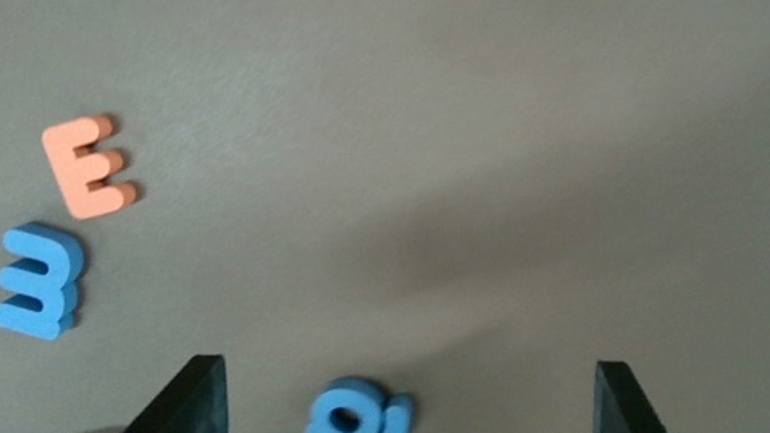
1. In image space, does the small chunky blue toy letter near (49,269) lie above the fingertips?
yes
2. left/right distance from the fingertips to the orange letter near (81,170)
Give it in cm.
11 cm to the left
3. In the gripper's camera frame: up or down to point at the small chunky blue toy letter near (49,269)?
up
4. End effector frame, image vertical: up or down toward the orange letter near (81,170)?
up
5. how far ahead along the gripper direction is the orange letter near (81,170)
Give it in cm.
around 4 cm
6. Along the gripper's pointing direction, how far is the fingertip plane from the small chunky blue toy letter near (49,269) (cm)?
around 5 cm
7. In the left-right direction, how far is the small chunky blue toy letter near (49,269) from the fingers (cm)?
13 cm to the left
